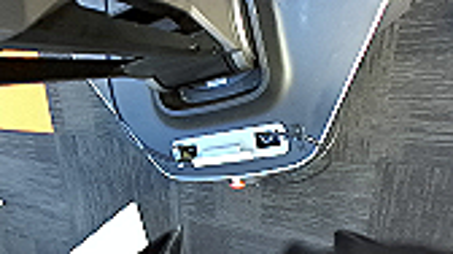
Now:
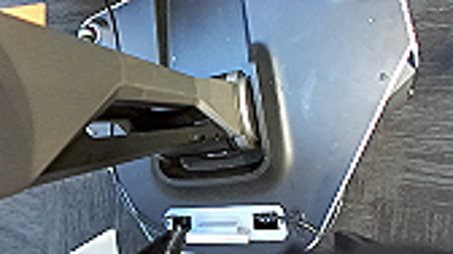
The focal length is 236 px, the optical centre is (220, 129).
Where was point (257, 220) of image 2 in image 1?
[259, 139]
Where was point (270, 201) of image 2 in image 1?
[271, 119]
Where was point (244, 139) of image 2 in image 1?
[241, 55]
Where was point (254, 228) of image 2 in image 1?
[257, 147]
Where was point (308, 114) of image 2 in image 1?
[306, 28]
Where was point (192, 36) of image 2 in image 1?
out of view
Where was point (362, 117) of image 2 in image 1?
[362, 23]
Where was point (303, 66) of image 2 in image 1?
out of view
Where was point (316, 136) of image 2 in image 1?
[315, 49]
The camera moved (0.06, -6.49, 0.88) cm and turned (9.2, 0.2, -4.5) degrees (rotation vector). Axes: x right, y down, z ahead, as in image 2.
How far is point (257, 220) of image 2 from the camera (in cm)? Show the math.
Same point in image 1: (259, 139)
Lens distortion: small
Corrected for the turn = (259, 139) rotated by (-9.2, -0.2, 4.5) degrees = (257, 181)
Parallax in y = 181 - 220 = -39 px
Pixels from centre = 181 - 129 = 52 px
Depth = (focal length * move down - pixels from centre * move ahead) / parallax = (236 * (-6.49) - 52 * 0.88) / (-39) = (-1531.64 - 45.76) / (-39) = -1577.4 / (-39) = 40.4 cm
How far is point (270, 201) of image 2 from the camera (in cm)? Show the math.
Same point in image 1: (271, 119)
Lens distortion: small
Corrected for the turn = (271, 119) rotated by (-9.2, -0.2, 4.5) degrees = (270, 161)
Parallax in y = 161 - 201 = -40 px
Pixels from centre = 161 - 129 = 32 px
Depth = (focal length * move down - pixels from centre * move ahead) / parallax = (236 * (-6.49) - 32 * 0.88) / (-40) = (-1531.64 - 28.16) / (-40) = -1559.8 / (-40) = 39.0 cm
